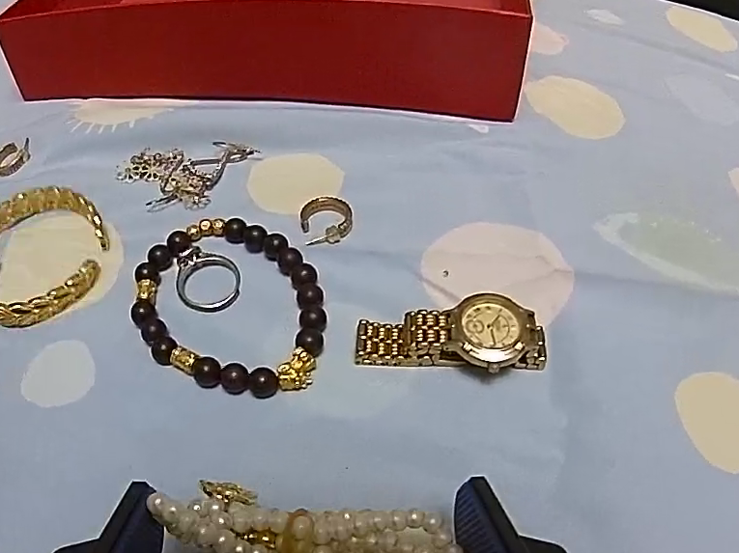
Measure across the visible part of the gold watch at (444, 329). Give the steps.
Actual size ~ 5.2 cm
Endpoints: (358, 324), (544, 336)
Size in pixels = sqrt((544 - 358)**2 + (336 - 324)**2) = 186 px
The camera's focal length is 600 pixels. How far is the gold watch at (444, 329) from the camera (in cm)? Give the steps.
Distance = focal length * actual size / size in pixels = 600 * 5.2 / 186 = 16.8 cm
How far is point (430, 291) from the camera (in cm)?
17.7
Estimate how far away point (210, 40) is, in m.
0.22
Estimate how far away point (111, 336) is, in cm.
17.7
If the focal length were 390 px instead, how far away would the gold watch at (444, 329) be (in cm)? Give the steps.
Distance = focal length * actual size / size in pixels = 390 * 5.2 / 186 = 10.9 cm
